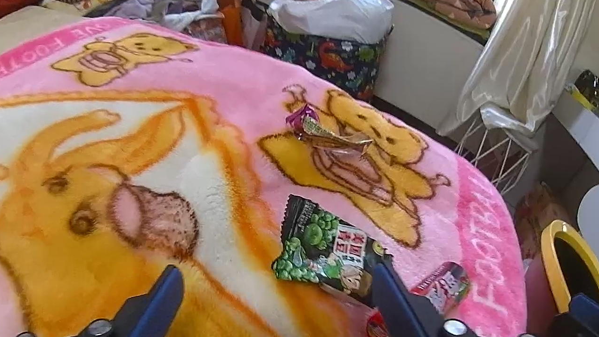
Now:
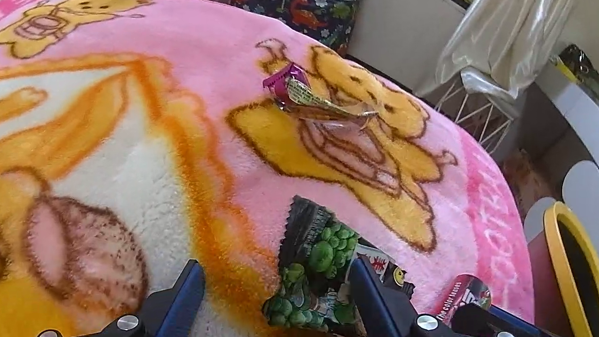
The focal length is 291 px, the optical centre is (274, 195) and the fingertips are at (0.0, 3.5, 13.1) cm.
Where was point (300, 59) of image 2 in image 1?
[317, 100]
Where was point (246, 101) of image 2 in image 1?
[272, 132]
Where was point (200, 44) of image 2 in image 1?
[238, 88]
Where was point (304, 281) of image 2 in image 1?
[302, 250]
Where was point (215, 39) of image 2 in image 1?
[250, 84]
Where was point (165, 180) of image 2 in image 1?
[213, 175]
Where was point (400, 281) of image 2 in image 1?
[379, 252]
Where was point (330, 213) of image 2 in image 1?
[314, 203]
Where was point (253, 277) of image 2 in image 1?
[270, 243]
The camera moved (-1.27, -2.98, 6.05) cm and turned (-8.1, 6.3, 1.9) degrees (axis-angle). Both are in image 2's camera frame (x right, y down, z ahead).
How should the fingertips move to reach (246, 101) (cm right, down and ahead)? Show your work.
Same point in image 1: (272, 132)
Lens distortion: too large to triangulate
Estimated depth: about 18.0 cm
Right of the camera: about -1.8 cm
Down from the camera: about -6.1 cm
From the fingertips = (right, down, depth) - fingertips = (-1.8, -6.1, 18.0) - (0.0, 3.5, 13.1) = (-1.8, -9.6, 4.9) cm
Is that point where the fingertips would close? no
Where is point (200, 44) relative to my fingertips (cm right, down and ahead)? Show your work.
Same point in image 1: (238, 88)
Lens distortion: too large to triangulate
Estimated depth: about 23.2 cm
Right of the camera: about -6.7 cm
Down from the camera: about -13.7 cm
From the fingertips = (right, down, depth) - fingertips = (-6.7, -13.7, 23.2) - (0.0, 3.5, 13.1) = (-6.7, -17.2, 10.1) cm
Is that point where the fingertips would close? no
